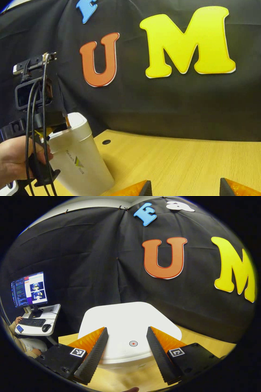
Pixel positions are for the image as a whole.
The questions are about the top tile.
What's the distance to the point at x=191, y=147 from the camera position?
[a] 56.4 cm [b] 26.6 cm
[a]
Depth estimate for the bare wooden desktop at pixel x=204, y=167, please.
[a] 238.4 cm [b] 42.3 cm [c] 75.3 cm [d] 134.0 cm
[b]
What's the distance from my viewpoint to the bin at pixel x=80, y=163?
[a] 37.9 cm [b] 24.0 cm
[a]
camera to the point at x=147, y=43 longer than camera to the point at x=201, y=25?
[a] No [b] Yes
[b]
